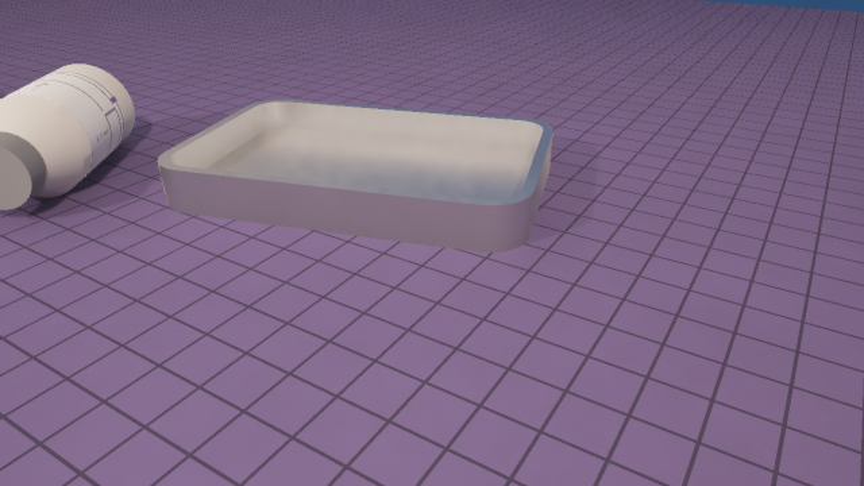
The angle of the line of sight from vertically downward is 61°.
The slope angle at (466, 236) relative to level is 90°.
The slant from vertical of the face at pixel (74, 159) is 8°.
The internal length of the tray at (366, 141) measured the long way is 6.3 in.
